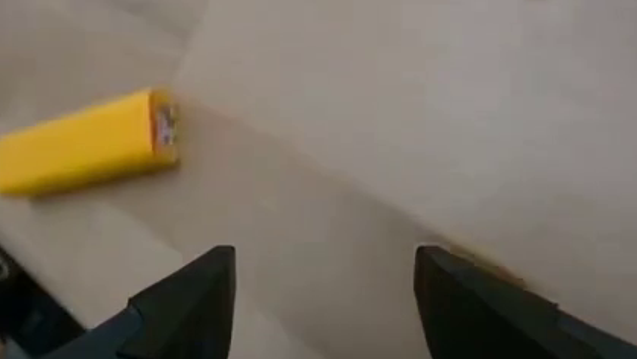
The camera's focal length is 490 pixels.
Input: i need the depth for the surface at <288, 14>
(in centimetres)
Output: 15.5 centimetres
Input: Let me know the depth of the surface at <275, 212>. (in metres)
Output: 0.149 metres
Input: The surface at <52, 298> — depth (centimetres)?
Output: 17.7 centimetres
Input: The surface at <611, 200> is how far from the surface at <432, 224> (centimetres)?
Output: 4.1 centimetres
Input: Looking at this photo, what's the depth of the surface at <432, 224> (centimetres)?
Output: 13.3 centimetres
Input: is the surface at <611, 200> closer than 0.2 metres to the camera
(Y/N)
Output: Y
